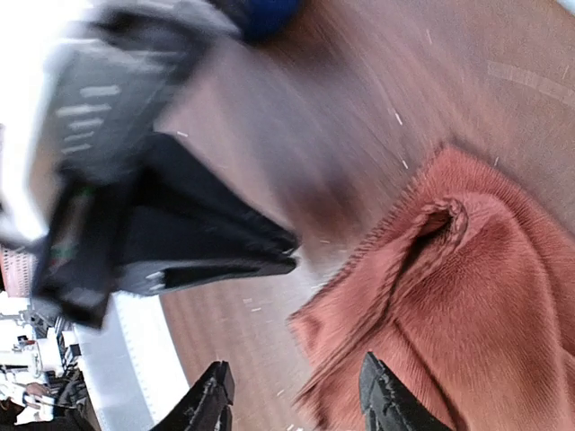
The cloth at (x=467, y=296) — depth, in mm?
That's 122 mm.
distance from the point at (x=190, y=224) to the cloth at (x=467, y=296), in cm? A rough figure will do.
Just about 13 cm.
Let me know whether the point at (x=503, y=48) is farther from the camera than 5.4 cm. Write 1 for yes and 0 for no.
1
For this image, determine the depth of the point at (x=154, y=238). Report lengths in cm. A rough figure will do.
Close to 10 cm.
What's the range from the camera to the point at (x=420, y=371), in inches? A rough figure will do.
Depth: 5 in.
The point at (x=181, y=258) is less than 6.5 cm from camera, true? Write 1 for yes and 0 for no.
0
